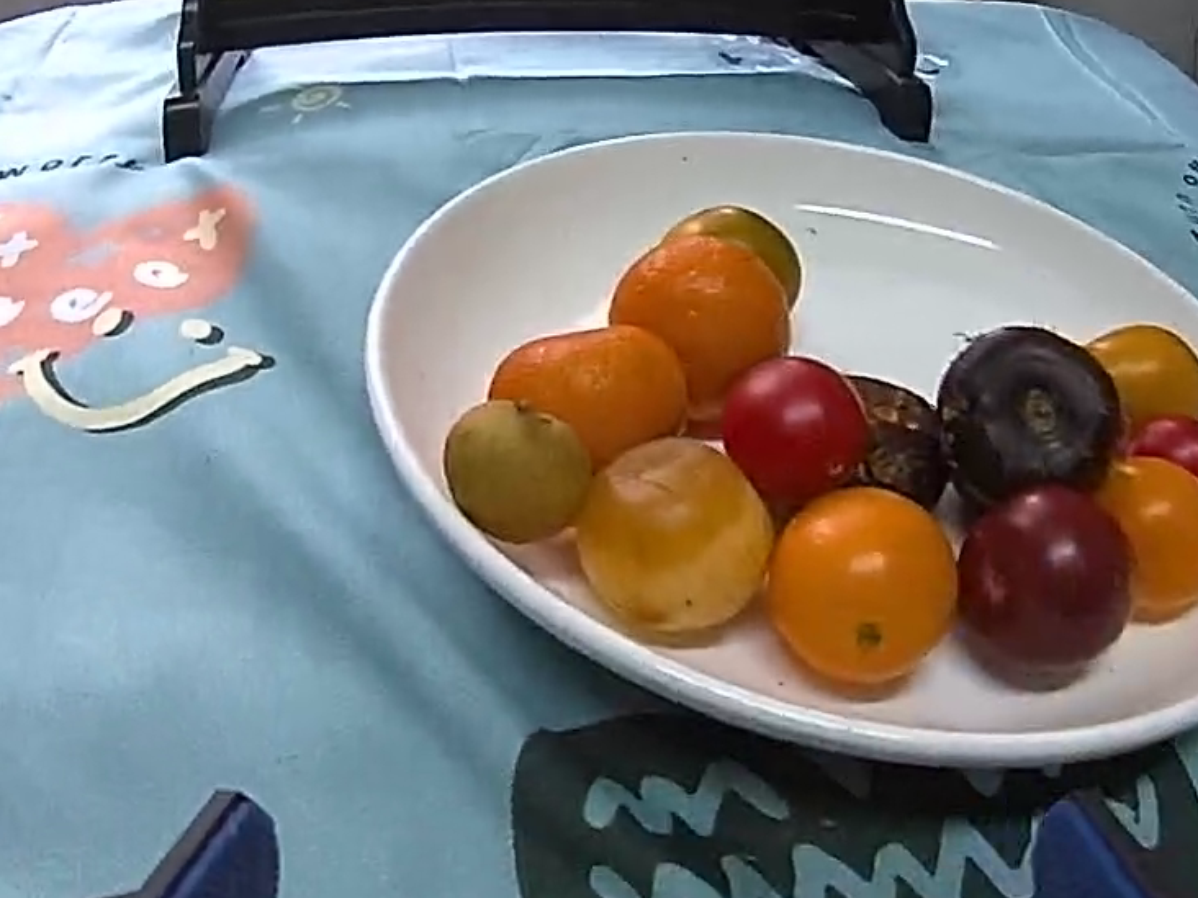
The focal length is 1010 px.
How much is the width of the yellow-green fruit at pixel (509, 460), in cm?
2.8cm
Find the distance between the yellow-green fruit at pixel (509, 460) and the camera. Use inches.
7.4in
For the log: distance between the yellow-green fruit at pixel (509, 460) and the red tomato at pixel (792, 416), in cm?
5.6cm
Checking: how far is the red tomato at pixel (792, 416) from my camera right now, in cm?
19.8cm
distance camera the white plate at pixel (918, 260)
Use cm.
33.4cm
